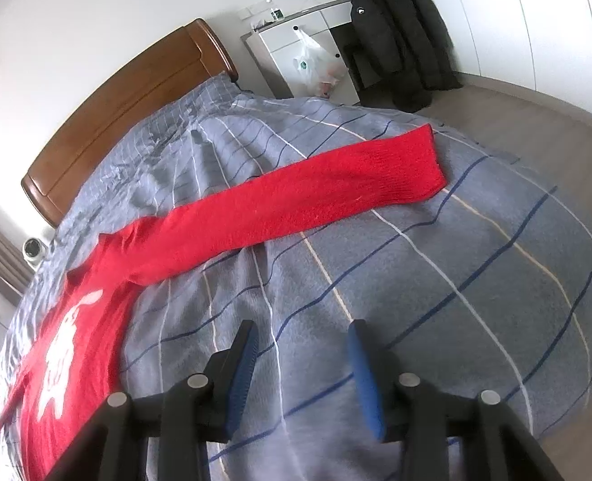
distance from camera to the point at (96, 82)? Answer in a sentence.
It's roughly 133.3 cm from the lens.
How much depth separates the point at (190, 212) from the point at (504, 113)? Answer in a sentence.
My estimate is 74.4 cm.
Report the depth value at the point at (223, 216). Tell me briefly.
28.5 cm, roughly.
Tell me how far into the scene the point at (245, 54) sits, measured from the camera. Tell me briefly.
Somewhere near 164.4 cm.
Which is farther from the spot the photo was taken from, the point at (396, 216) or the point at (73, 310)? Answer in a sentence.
The point at (73, 310) sits farther back.
